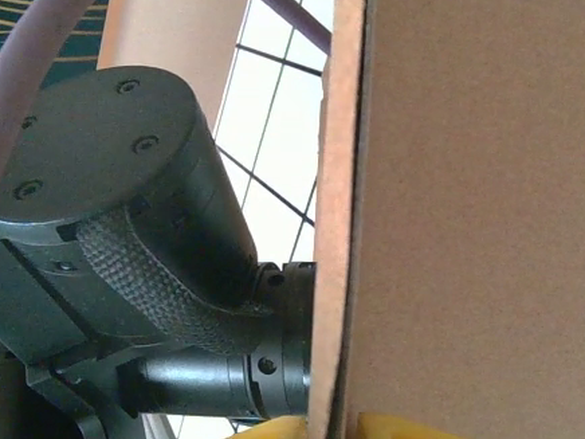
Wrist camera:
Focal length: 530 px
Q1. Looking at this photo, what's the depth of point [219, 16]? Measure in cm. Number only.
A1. 57.7

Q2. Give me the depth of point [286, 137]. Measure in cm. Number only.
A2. 43.3

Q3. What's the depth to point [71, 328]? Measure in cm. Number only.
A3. 14.4

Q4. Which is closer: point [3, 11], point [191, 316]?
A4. point [191, 316]

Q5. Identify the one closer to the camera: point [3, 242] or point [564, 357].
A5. point [3, 242]

